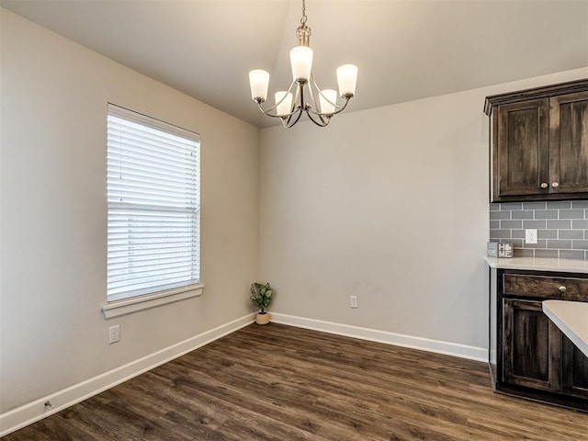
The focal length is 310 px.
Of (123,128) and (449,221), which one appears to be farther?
(449,221)

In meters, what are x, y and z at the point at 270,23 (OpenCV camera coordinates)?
(-0.17, -1.47, 2.28)

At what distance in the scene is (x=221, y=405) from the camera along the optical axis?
6.96 ft

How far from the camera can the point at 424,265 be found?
3.07 metres

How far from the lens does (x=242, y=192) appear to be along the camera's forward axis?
3.79m

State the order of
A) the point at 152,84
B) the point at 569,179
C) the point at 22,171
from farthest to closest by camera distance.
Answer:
the point at 152,84 > the point at 569,179 > the point at 22,171

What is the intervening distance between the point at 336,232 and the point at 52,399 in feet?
9.17

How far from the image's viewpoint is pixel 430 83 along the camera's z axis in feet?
9.24

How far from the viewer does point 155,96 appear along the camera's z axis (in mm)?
2738

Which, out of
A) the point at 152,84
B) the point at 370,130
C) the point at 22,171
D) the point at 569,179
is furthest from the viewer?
the point at 370,130

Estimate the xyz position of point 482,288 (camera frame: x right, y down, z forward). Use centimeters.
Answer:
(175, 62, 282)

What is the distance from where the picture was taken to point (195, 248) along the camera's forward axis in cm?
318

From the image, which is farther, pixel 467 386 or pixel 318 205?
pixel 318 205

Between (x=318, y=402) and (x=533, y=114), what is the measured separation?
269 cm

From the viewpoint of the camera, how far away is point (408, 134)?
3154mm

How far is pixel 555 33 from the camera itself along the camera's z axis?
2.19m

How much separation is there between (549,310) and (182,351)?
289cm

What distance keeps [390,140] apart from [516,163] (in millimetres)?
1184

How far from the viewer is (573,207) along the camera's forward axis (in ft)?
8.19

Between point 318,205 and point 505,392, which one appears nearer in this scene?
point 505,392

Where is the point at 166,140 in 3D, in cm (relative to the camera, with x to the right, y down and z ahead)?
(-120, -76, 287)

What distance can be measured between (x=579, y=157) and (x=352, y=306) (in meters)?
2.36

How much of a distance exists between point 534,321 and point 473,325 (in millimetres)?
751
